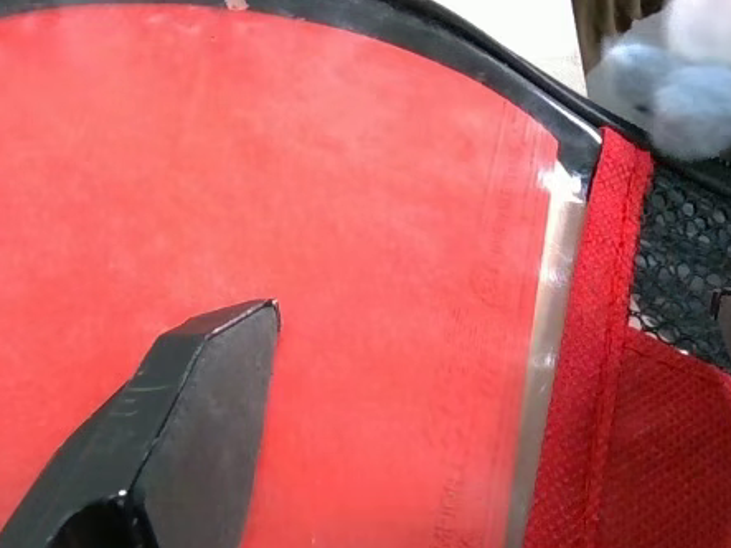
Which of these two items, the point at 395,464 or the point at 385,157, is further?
the point at 385,157

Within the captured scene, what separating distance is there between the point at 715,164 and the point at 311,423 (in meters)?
0.10

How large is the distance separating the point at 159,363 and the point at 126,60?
90 millimetres

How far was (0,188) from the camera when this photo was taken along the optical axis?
0.13 m

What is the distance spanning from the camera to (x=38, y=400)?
108 mm

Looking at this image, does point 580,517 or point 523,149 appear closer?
point 580,517

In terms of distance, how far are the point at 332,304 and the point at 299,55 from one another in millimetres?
61

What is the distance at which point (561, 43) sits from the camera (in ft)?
0.52

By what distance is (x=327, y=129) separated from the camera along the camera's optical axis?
0.14 m

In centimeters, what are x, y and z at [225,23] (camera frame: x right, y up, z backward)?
(-3.1, 5.6, -15.0)

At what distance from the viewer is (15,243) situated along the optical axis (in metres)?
0.12

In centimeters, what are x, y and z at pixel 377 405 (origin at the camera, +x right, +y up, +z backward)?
(0.2, -2.2, -11.2)

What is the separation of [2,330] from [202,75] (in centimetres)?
6.5

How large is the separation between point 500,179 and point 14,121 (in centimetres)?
9.7

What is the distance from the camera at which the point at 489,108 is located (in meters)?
0.14

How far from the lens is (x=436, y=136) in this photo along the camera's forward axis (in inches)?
5.53

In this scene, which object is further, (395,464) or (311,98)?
(311,98)

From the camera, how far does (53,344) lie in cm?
11.3

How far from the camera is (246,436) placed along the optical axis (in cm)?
9.1

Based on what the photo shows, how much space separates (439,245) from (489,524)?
0.169ft

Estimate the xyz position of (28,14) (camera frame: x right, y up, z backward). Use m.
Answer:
(-0.071, 0.055, -0.144)
